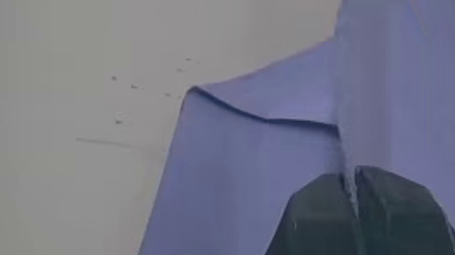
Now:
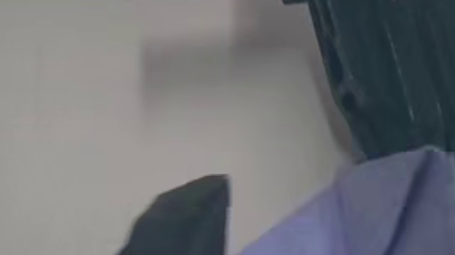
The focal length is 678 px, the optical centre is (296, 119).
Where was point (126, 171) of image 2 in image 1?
out of view
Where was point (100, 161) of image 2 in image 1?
out of view
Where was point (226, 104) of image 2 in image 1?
out of view
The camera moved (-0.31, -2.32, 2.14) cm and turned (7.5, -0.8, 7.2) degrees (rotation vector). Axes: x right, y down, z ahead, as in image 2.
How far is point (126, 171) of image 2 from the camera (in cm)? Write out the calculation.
Same point in image 1: out of view, so can't triangulate
Depth ≈ 15.9 cm
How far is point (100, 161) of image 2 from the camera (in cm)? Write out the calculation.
Same point in image 1: out of view, so can't triangulate
Depth ≈ 16.1 cm
